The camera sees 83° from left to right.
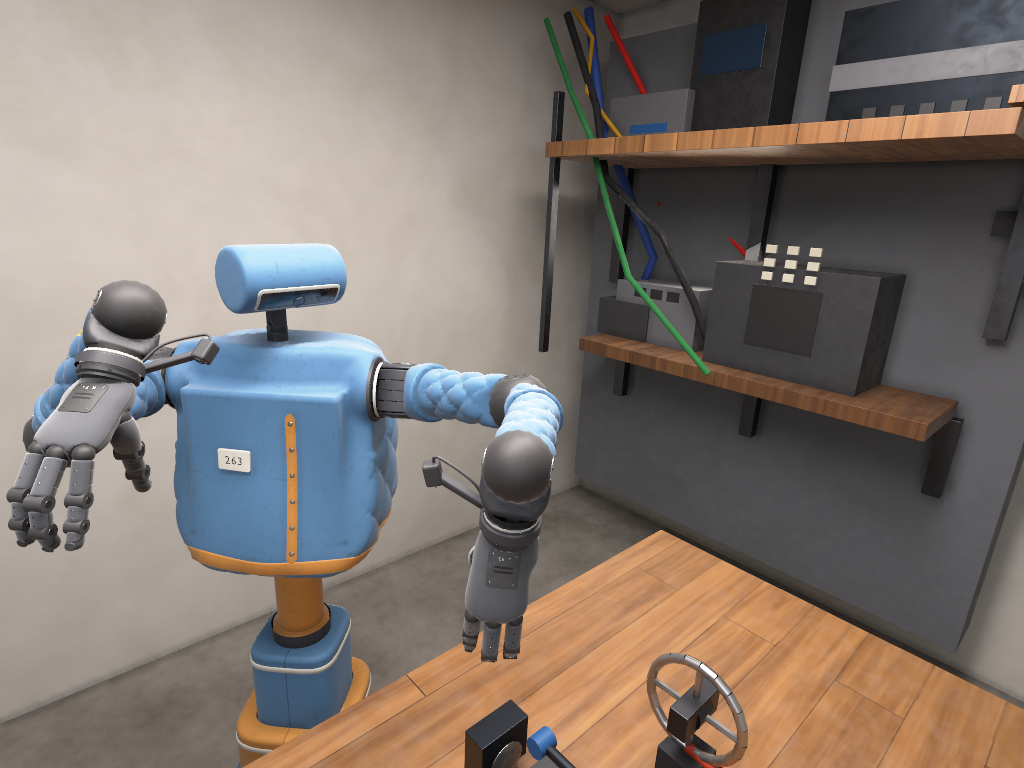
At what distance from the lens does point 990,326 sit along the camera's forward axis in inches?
75.23

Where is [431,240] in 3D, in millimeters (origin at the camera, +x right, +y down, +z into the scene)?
(-378, -674, 2692)

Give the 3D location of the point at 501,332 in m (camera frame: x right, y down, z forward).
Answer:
(-0.057, -0.281, 3.132)

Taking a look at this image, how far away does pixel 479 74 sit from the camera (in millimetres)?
2647

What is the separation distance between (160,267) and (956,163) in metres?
2.749

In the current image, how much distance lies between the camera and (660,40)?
105.12 inches

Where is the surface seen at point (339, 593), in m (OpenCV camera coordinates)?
(-0.826, 1.003, 2.746)

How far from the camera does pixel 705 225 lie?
104.43 inches

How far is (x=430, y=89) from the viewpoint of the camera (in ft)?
8.208

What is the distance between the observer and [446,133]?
260.7cm

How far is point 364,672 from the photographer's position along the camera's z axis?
1432mm

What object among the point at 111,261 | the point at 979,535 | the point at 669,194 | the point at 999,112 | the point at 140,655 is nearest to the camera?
the point at 999,112

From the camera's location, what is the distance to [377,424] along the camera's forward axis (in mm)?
1124

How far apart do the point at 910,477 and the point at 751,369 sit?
71.2 cm

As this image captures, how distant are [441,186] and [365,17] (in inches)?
27.86

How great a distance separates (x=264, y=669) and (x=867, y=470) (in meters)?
2.254

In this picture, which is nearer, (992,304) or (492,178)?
(992,304)

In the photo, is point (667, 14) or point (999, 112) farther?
point (667, 14)

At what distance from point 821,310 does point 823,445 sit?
66.1 centimetres

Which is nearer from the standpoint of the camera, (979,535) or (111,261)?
(111,261)

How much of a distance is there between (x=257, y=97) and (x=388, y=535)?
6.675ft

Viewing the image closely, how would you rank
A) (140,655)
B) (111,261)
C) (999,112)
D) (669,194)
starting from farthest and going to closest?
(669,194)
(140,655)
(111,261)
(999,112)

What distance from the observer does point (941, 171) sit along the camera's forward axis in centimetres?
198.0
